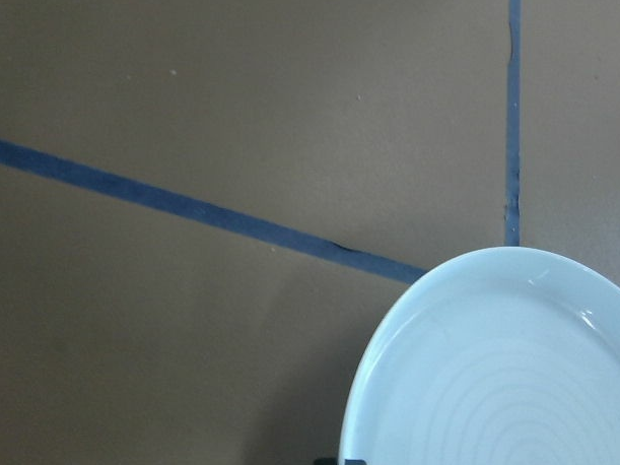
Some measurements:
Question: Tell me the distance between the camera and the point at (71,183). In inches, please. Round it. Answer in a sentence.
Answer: The depth is 8 in.

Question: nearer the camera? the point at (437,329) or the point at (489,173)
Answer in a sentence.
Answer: The point at (437,329) is nearer the lens.

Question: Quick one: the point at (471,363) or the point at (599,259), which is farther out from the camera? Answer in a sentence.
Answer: The point at (599,259) is farther.

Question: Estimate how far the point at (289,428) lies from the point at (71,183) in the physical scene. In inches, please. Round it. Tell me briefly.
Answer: Approximately 5 in.

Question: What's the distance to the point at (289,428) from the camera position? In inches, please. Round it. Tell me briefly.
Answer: 8 in, roughly.

